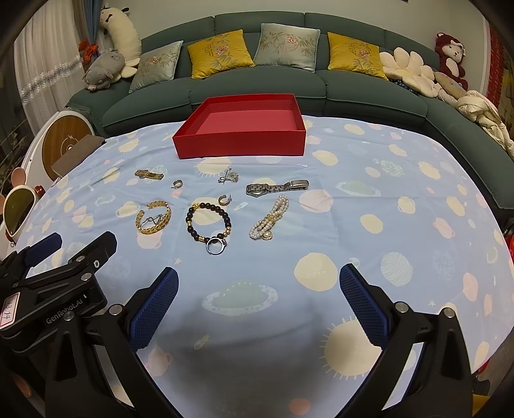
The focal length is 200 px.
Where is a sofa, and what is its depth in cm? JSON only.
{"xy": [257, 90], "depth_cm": 84.1}
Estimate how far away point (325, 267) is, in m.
0.196
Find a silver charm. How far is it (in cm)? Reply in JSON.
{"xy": [229, 177], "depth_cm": 30.4}
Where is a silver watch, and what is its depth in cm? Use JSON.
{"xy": [276, 187], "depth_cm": 28.1}
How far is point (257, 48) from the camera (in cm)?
104.1
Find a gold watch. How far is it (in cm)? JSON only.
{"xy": [149, 174], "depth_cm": 33.2}
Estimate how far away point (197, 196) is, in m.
0.279
